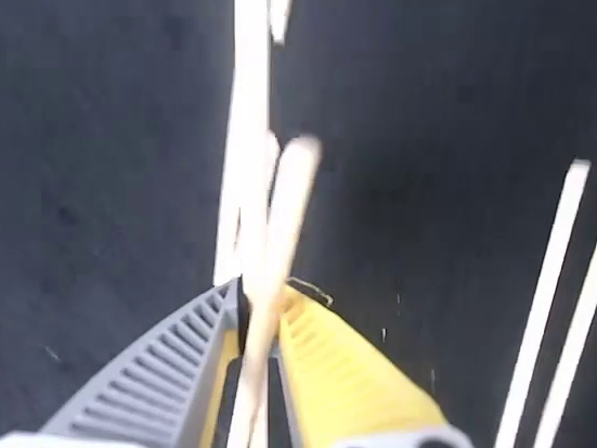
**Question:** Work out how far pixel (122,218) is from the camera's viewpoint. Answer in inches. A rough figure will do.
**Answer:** About 7 inches.

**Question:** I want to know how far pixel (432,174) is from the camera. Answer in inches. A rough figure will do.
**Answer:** It's roughly 7 inches from the lens.

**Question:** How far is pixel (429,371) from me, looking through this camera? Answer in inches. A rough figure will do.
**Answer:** Close to 7 inches.

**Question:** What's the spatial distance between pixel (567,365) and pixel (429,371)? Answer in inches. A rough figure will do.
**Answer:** Around 2 inches, point to point.

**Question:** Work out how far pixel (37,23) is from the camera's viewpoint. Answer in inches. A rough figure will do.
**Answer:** I'd say 7 inches.

